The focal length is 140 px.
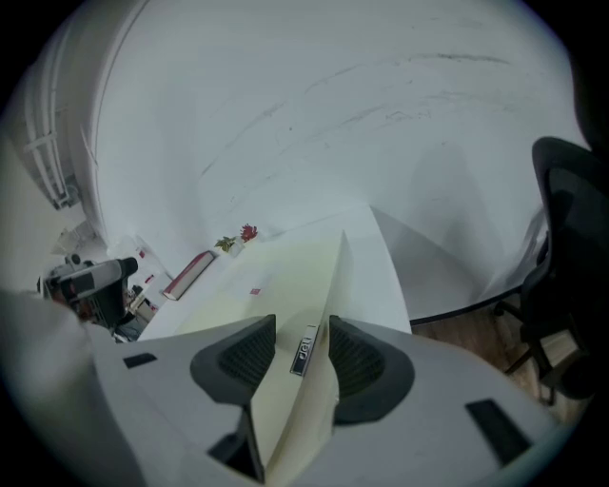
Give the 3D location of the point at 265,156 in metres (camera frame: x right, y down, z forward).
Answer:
(-0.099, -0.227, 0.331)

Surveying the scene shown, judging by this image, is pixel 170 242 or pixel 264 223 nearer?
pixel 264 223

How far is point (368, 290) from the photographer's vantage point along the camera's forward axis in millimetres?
180

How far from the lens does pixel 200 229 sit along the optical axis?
0.550 metres

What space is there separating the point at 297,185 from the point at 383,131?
0.243 m

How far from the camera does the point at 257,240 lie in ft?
1.392

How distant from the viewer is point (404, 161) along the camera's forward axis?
0.264 meters

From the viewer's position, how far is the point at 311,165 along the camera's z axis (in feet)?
1.068

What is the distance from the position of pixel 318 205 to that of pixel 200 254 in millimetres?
642

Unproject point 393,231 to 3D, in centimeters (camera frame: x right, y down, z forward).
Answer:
(25.6, -3.6, 37.3)

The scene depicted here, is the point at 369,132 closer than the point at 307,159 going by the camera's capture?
Yes

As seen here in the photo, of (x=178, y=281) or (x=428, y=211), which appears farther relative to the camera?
(x=178, y=281)

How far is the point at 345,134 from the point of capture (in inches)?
10.48

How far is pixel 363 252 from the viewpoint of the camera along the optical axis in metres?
0.238

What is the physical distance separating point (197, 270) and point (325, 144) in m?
0.675

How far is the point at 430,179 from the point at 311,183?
302 mm

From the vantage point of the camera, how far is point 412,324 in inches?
23.58

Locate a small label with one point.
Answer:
(304, 353)
